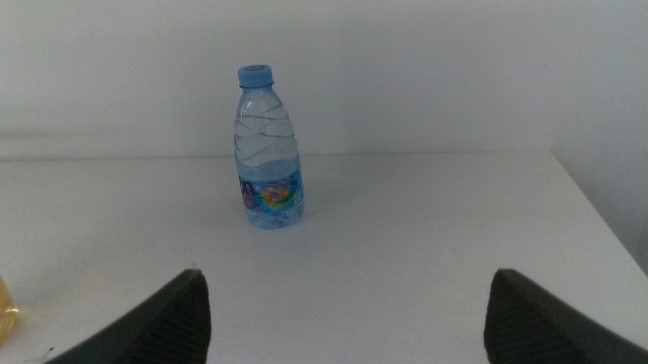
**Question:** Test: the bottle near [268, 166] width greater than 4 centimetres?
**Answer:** Yes

